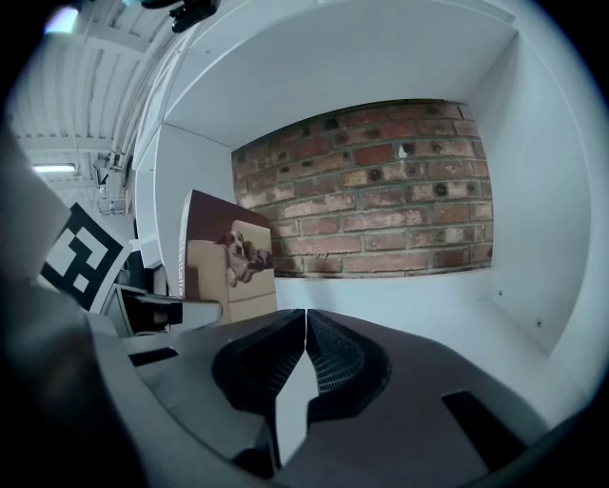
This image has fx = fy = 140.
Could you check if the brick wall located at column 382, row 192 is closer to the camera than 14 centimetres? Answer yes or no.
Answer:
no
What is the distance between the camera and pixel column 184, row 314?
Answer:
I'd say 10.2 centimetres.
What's the 3D distance pixel column 265, row 114 to the brick wall located at column 382, row 192?
Answer:
I'd say 35.2 centimetres.
Distance from pixel column 239, row 152 to pixel column 342, row 294?
Answer:
Around 61.3 centimetres.
